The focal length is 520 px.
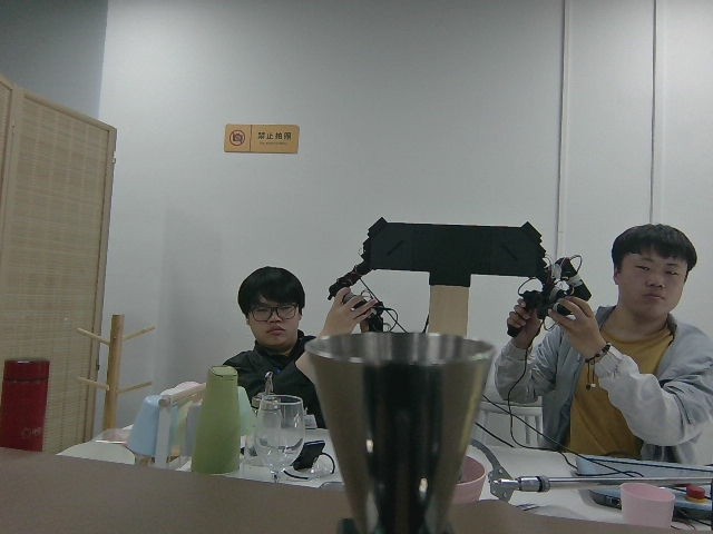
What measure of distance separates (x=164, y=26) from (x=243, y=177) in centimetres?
97.6

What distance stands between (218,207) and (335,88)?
867 millimetres

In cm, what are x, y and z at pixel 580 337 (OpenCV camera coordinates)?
(53.4, 16.2, 123.6)

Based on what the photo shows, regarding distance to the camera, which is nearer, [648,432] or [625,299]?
[648,432]

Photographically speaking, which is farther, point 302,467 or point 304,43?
point 304,43

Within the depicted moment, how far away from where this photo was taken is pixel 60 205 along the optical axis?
1740 mm

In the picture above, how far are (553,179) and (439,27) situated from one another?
0.97m

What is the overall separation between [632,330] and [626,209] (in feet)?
4.05

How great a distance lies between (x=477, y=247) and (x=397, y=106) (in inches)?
62.77

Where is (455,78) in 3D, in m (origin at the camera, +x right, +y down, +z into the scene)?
(0.492, -0.965, 2.605)

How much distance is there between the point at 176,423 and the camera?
2.851 ft

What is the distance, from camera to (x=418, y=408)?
0.14 m

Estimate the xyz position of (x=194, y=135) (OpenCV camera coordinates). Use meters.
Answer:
(-0.867, -0.720, 2.761)

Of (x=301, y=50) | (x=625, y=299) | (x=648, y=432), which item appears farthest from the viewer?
(x=301, y=50)

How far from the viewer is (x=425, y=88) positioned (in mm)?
2621

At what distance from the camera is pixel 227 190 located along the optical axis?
2.71 m

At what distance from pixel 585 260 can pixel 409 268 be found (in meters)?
1.52

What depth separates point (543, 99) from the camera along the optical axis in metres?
2.54

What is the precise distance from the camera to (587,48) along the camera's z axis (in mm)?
2522

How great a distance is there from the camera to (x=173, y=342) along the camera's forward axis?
268.3cm

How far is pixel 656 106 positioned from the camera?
245.6cm

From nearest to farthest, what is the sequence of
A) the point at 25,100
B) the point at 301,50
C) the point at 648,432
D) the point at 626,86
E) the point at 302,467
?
the point at 302,467 < the point at 648,432 < the point at 25,100 < the point at 626,86 < the point at 301,50

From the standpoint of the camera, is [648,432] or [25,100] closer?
[648,432]
